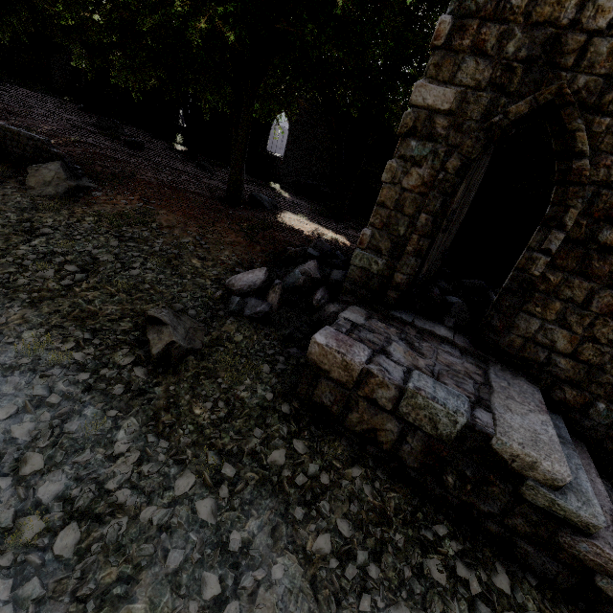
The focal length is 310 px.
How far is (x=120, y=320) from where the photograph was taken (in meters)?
5.41

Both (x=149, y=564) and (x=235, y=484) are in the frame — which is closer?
(x=149, y=564)

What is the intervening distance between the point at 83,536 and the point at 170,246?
233 inches

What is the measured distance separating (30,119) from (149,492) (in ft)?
52.2

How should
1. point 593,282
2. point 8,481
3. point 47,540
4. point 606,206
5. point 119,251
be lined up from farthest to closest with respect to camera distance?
point 119,251 → point 593,282 → point 606,206 → point 8,481 → point 47,540

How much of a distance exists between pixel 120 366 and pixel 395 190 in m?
5.55

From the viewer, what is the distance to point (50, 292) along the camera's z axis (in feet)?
18.0

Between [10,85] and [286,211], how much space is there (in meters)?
21.2

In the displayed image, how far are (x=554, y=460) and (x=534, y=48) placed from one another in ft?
18.2

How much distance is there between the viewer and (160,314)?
509cm

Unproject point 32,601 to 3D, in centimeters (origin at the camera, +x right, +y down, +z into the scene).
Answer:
(-239, 256, 267)

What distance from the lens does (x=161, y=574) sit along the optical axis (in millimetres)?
3051

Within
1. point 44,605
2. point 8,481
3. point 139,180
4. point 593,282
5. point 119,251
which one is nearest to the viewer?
point 44,605

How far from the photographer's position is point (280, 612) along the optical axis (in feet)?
10.00

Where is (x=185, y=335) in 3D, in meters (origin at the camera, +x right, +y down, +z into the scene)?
(-2.10, 0.51, 5.30)

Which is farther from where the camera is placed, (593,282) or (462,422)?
(593,282)

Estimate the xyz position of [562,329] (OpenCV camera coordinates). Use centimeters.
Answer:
(424, 37, 507)

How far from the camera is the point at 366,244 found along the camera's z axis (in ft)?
20.2

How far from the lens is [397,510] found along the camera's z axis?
411cm

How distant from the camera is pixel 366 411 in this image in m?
4.48

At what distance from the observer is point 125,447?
384 centimetres

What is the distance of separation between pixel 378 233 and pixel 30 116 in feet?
51.5

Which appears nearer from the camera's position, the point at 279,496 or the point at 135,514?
the point at 135,514
